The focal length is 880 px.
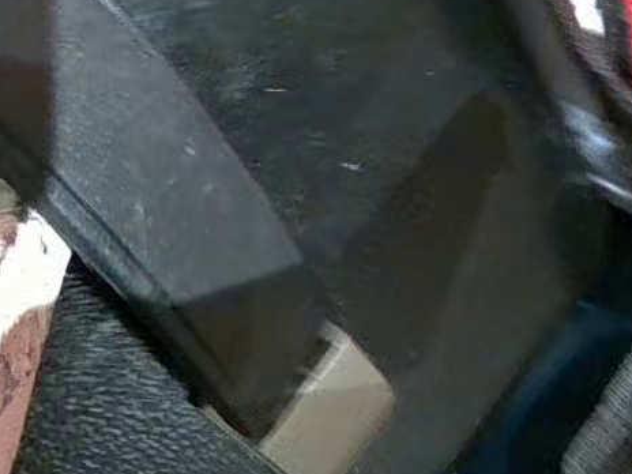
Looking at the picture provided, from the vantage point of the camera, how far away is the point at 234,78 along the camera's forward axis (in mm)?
149

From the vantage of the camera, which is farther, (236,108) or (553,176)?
(553,176)

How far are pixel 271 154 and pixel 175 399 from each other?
0.151 feet

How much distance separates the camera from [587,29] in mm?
179

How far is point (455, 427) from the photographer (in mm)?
193

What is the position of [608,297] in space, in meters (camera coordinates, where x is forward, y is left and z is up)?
(0.203, -0.069, -0.014)

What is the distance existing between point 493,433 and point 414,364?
0.031m

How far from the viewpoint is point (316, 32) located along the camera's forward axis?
0.512 ft

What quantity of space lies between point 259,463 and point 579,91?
101 mm

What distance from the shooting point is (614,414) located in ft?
0.627

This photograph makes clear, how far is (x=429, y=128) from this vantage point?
0.567ft

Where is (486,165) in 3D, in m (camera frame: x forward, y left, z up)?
(0.182, -0.036, 0.015)

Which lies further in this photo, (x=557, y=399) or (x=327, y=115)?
(x=557, y=399)

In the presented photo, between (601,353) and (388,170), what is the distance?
0.230 ft

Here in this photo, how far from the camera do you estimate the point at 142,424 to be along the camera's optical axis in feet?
0.502

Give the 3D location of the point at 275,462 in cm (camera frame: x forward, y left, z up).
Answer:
(16.9, 0.7, -4.3)

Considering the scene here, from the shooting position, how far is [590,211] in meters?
0.198

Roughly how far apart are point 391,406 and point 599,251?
0.063m

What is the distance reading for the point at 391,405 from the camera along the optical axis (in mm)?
182
